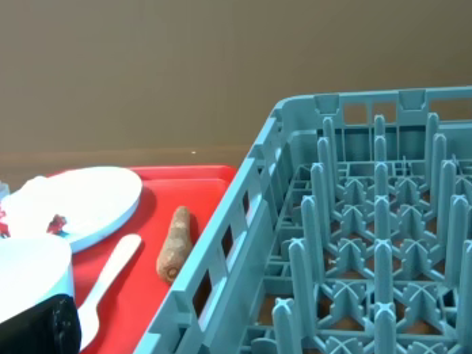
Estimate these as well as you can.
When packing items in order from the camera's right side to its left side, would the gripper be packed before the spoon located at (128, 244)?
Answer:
Yes.
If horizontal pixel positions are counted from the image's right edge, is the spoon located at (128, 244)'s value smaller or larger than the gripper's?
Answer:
Larger.
